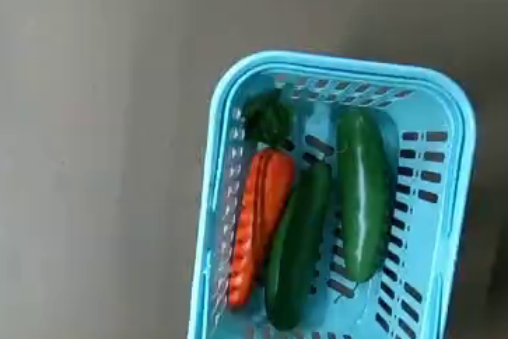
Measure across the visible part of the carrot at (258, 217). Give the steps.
Actual span ~ 16.6 cm
Edges: (233, 306), (278, 150)
Apparent span = sqrt((278 - 233)**2 + (306 - 150)**2) = 162 px
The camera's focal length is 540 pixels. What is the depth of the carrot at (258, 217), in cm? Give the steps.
Depth = focal length * actual span / apparent span = 540 * 16.6 / 162 = 55.3 cm
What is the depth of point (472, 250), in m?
0.57
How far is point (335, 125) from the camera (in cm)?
54.7
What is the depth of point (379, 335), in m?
0.53
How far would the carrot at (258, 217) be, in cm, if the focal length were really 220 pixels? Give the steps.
Depth = focal length * actual span / apparent span = 220 * 16.6 / 162 = 22.5 cm
